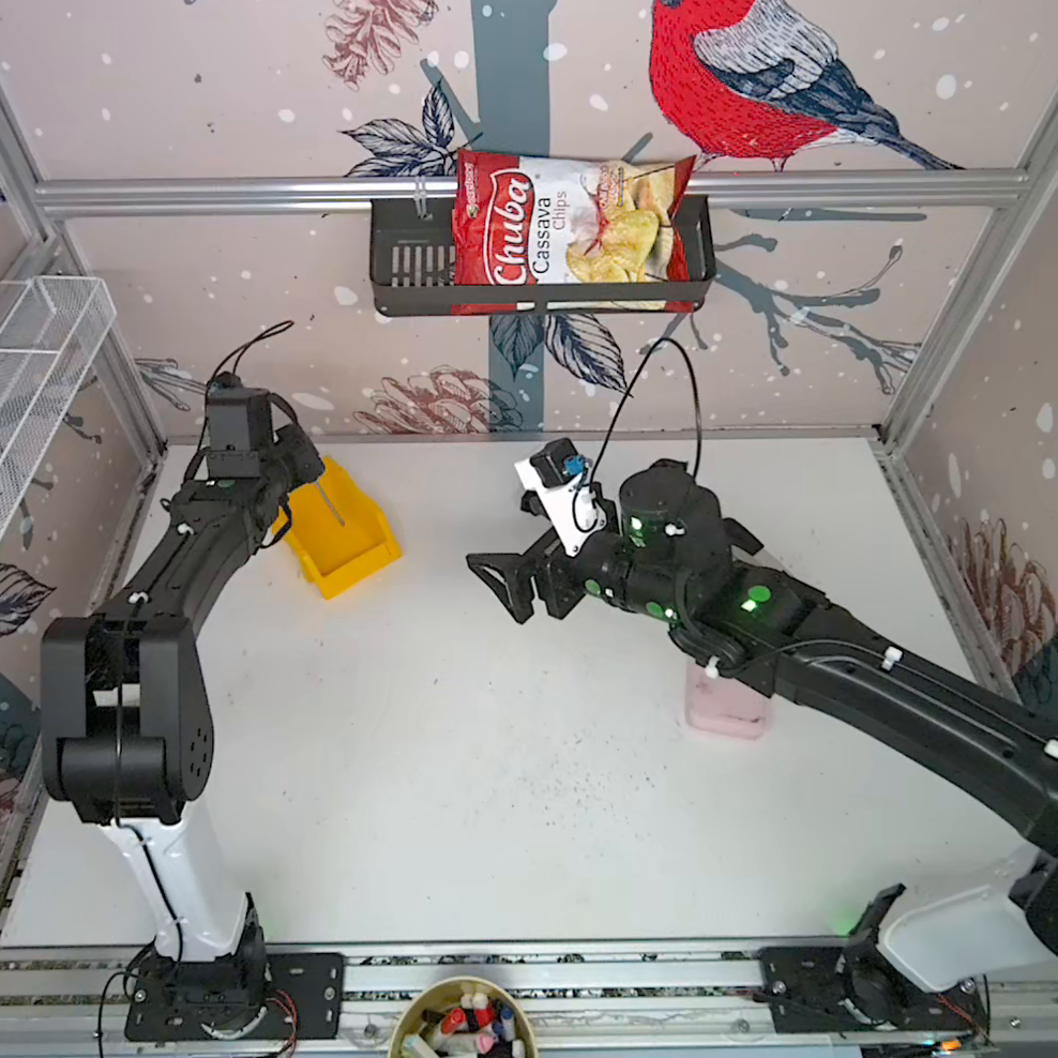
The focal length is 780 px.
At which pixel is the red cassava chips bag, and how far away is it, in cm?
(561, 220), 88.7 cm
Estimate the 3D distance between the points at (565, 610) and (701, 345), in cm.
64.8
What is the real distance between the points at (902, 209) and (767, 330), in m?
0.224
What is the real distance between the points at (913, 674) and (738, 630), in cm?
10.9
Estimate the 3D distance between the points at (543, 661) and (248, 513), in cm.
45.5
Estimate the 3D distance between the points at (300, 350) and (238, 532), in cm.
55.4
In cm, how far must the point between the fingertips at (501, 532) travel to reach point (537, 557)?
9.7
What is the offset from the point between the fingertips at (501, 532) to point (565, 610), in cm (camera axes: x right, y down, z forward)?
5.4, 6.5, -6.9
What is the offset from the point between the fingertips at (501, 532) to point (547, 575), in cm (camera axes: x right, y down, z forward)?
3.6, 3.1, -10.1
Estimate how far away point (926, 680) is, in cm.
49.0
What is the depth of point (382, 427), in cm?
126.4
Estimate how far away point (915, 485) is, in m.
1.229
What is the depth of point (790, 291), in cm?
108.9
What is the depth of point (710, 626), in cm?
55.9
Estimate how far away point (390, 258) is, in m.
0.960
